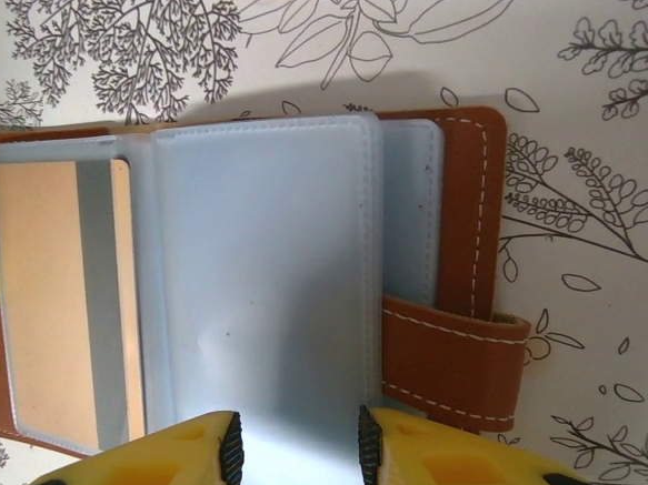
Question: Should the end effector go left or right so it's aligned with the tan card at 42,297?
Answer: Left

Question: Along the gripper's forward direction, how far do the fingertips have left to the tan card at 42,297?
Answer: Approximately 46 millimeters

